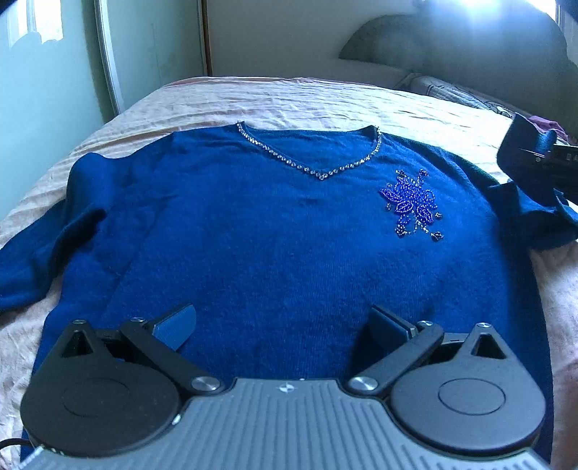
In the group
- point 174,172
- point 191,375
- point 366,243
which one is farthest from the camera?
point 174,172

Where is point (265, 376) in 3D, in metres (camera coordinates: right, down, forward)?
(-0.010, 0.066, 0.120)

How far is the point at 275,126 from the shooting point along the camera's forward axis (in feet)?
1.130

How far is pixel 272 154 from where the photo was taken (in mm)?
280

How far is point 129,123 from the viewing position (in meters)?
0.389

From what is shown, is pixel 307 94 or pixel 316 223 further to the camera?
pixel 307 94

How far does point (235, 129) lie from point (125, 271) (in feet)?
0.783

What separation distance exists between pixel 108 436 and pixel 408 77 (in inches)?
59.42

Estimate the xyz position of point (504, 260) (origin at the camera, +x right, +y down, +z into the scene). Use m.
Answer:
(0.181, 0.015, 0.169)

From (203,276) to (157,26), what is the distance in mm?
1175

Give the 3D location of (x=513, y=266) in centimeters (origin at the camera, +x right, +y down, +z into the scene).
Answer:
(18.8, 2.1, 16.3)

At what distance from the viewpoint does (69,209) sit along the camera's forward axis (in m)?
0.192

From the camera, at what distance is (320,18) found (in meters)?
1.006

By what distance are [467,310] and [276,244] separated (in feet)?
0.457

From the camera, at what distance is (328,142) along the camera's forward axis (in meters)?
0.307

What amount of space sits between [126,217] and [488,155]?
1.645 ft

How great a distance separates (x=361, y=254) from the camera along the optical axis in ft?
0.587

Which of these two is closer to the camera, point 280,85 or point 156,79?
point 280,85

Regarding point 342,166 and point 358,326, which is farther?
point 342,166

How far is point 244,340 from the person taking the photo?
135mm

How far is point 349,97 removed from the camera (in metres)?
0.471

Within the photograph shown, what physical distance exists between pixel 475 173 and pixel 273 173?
0.241 metres

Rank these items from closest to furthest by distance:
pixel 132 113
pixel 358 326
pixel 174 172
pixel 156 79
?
pixel 358 326 → pixel 174 172 → pixel 132 113 → pixel 156 79
